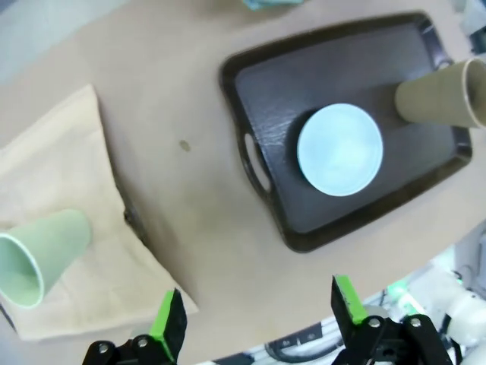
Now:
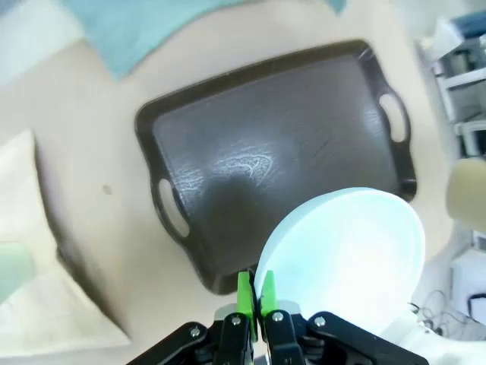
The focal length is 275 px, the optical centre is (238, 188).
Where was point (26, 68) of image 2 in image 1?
[86, 18]
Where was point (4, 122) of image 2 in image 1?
[60, 76]
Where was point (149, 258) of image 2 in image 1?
[227, 217]
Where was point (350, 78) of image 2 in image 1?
[412, 47]
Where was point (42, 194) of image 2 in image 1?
[108, 151]
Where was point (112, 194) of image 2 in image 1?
[190, 150]
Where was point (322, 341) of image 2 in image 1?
on the gripper
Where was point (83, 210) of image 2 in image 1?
[156, 167]
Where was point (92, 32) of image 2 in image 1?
out of view
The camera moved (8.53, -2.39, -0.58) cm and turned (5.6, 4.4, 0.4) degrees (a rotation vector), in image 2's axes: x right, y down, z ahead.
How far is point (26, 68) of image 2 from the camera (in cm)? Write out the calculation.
Same point in image 1: (86, 18)
Lens distortion: too large to triangulate
Depth ≈ 30.1 cm
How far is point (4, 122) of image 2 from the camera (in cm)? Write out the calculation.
Same point in image 1: (60, 76)
Lens distortion: too large to triangulate
Depth ≈ 30.0 cm
